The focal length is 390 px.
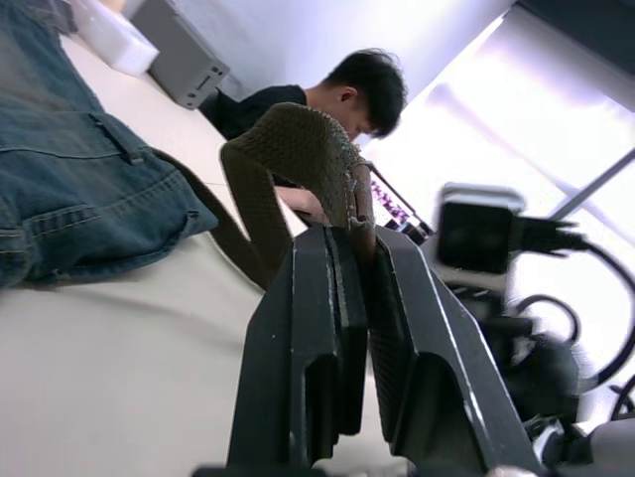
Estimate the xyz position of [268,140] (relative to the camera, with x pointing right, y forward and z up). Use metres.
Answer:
(-0.013, 0.110, 0.027)

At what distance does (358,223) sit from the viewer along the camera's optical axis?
0.252 feet

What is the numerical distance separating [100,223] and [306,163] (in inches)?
6.89

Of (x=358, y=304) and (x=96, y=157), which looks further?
(x=96, y=157)

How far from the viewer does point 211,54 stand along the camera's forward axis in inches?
28.53

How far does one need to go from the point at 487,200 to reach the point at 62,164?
26.3 centimetres

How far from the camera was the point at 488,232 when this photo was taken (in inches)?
8.39

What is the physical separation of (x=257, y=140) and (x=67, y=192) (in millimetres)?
175

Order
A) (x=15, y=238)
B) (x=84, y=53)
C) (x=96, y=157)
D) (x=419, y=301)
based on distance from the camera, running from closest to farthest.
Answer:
(x=419, y=301), (x=15, y=238), (x=96, y=157), (x=84, y=53)

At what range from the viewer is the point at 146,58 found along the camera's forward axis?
60.6cm

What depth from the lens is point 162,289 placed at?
0.890ft

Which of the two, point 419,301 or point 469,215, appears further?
point 469,215

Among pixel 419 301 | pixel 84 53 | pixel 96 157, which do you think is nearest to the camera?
pixel 419 301

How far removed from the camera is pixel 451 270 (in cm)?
22.7

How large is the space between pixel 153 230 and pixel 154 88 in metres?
0.47

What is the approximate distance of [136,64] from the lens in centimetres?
59.7

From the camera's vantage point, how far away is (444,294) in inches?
2.69

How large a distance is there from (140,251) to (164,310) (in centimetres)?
4.2

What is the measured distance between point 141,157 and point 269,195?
0.26 meters

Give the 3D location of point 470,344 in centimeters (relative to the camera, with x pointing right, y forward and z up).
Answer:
(2.5, 6.2, -1.7)

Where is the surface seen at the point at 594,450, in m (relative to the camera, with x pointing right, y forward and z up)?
(0.220, 0.303, -0.168)

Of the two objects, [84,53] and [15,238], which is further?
[84,53]

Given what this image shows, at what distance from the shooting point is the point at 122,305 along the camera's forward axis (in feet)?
0.76
